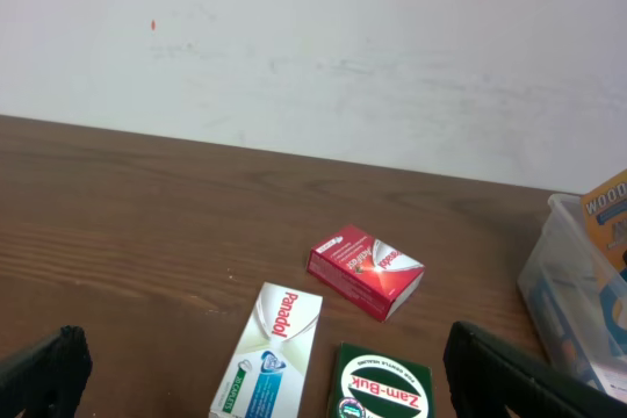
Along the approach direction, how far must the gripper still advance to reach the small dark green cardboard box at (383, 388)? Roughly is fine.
Approx. 0.10 metres.
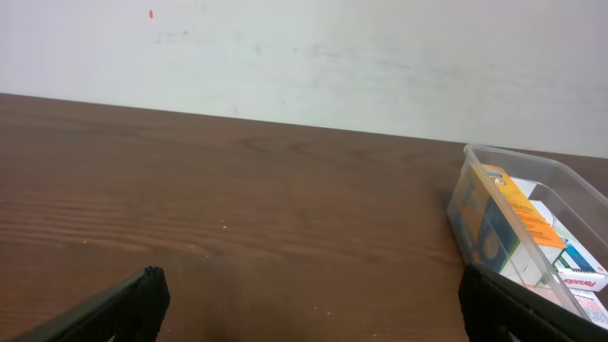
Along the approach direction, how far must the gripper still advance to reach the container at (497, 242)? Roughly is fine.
Approx. 0.17 metres.
